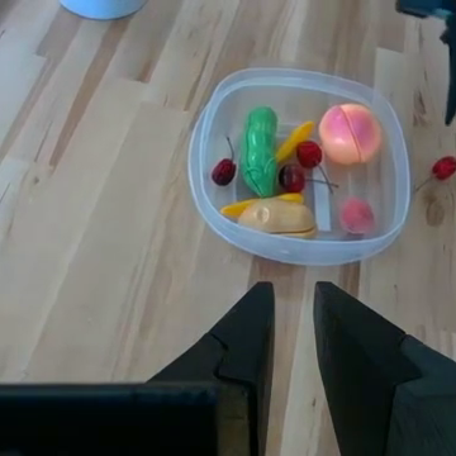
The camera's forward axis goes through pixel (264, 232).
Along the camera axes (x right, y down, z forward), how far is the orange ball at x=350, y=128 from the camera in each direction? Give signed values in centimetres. (7.1, -8.6, 33.8)
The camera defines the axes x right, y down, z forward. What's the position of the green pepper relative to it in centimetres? (-0.4, -5.3, 32.8)
